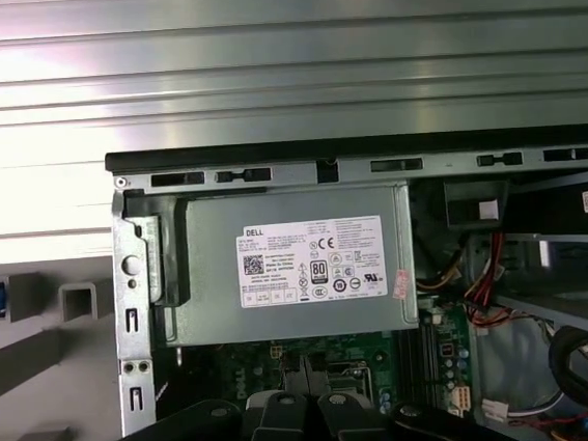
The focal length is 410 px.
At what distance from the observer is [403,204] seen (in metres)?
0.220

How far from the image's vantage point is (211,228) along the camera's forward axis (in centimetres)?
21.3

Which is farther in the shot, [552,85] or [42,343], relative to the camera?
[552,85]

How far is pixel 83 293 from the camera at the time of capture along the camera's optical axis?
1.087 ft

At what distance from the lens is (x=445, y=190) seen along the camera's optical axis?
0.732 ft

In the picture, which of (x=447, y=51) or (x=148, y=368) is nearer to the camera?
(x=148, y=368)

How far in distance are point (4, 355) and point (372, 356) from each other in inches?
11.14

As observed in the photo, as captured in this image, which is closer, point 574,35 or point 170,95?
point 170,95

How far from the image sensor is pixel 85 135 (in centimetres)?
36.5

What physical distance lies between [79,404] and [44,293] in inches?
4.02

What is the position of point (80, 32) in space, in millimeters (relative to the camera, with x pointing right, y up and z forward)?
(-198, 174, 368)

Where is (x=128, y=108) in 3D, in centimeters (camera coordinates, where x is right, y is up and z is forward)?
(-15.2, 10.3, 36.8)

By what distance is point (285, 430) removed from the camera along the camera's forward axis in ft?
0.318

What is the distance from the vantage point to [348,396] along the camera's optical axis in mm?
121

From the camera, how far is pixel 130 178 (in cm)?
20.2

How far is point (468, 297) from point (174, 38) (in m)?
0.341

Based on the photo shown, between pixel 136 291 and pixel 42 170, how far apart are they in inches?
9.42

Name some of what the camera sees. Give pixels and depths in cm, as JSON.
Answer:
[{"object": "grey box", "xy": [197, 309], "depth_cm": 21.2}, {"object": "pink sticker", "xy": [400, 286], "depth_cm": 21.8}, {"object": "small white tag", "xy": [483, 210], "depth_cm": 22.7}, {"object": "white label", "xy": [310, 260], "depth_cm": 21.6}]
